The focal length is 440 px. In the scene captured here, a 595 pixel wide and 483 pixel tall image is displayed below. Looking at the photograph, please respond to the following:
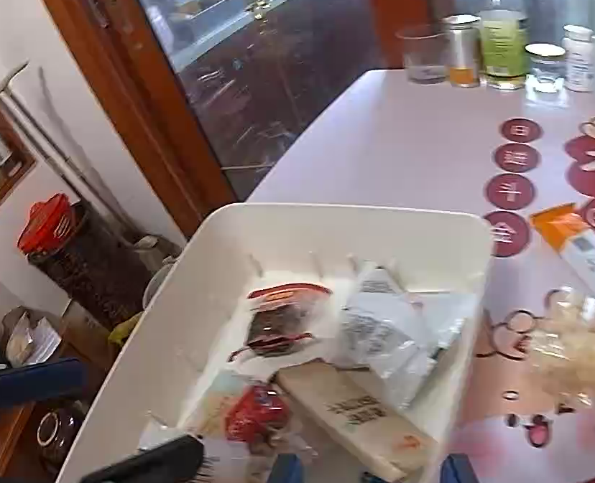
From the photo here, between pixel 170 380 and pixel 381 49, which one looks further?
pixel 381 49

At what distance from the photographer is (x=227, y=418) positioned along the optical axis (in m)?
0.276

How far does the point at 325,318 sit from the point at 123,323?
1.072m

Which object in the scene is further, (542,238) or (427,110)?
(427,110)

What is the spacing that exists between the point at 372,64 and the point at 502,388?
2.261ft

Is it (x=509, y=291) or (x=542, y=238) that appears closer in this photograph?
(x=509, y=291)

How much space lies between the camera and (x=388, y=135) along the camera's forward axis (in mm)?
569

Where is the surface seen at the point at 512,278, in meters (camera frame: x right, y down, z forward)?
(0.182, 0.026, 0.342)

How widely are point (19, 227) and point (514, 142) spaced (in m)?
1.430

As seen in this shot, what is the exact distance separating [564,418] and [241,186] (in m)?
1.120

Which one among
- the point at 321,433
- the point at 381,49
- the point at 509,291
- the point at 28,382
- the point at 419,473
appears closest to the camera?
the point at 28,382

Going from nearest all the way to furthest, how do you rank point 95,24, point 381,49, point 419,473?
point 419,473
point 381,49
point 95,24

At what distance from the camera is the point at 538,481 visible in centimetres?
21.9

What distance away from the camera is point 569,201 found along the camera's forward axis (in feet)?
1.273

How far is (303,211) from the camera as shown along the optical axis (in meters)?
0.360

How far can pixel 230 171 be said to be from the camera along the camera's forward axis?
1244mm

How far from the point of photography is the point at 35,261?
1.143 meters

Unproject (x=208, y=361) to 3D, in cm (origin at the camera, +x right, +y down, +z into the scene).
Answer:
(-8.3, 10.5, 38.5)

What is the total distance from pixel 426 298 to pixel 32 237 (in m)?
1.191

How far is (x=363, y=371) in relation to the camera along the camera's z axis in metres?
0.313

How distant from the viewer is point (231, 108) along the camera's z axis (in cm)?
105.9

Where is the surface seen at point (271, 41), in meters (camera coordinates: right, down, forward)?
(-0.069, -0.428, 0.869)

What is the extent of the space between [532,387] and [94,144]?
1.368 meters
